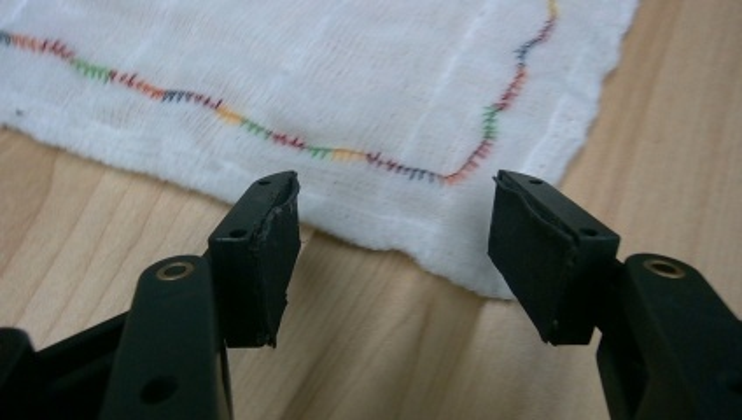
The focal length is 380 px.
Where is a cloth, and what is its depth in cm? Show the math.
Position in the image: (392, 97)
Edge pixels: (63, 148), (578, 148)
Size in pixels = 578 - 63 = 515 px
Real size: about 16.8 cm
Depth = focal length * real size / size in pixels = 380 * 16.8 / 515 = 12.4 cm
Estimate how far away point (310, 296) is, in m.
0.106
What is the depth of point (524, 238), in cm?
8.4
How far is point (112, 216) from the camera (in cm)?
11.1
